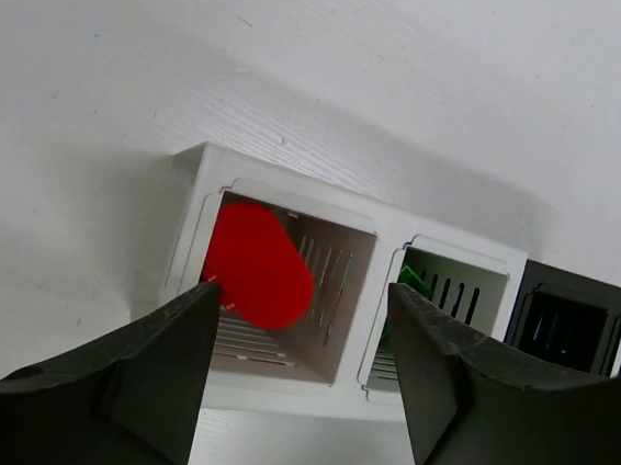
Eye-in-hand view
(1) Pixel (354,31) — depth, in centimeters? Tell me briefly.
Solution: Looking through the camera, pixel (354,31) is about 32.4 cm away.
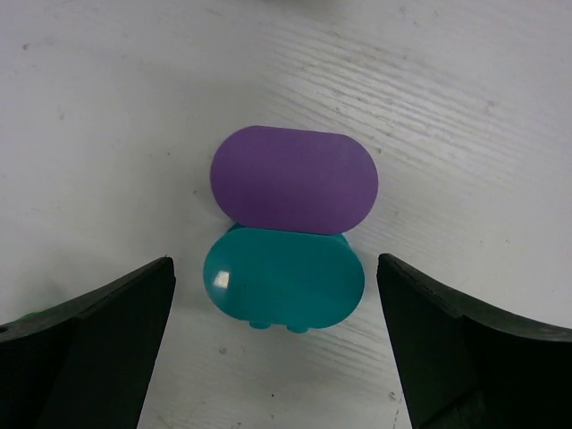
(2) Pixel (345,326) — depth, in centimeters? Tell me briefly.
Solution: Looking through the camera, pixel (345,326) is about 17.2 cm away.
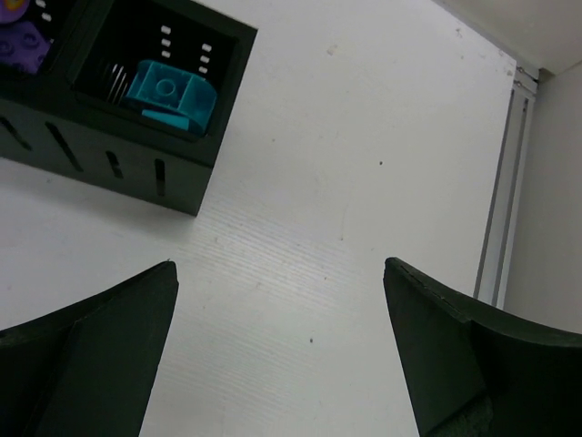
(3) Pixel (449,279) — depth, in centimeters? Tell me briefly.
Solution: Looking through the camera, pixel (449,279) is about 40.6 cm away.
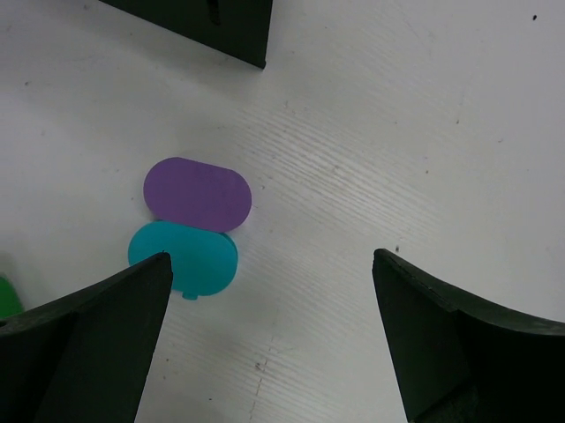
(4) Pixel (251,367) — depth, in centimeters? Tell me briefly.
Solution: Looking through the camera, pixel (251,367) is about 23.6 cm away.
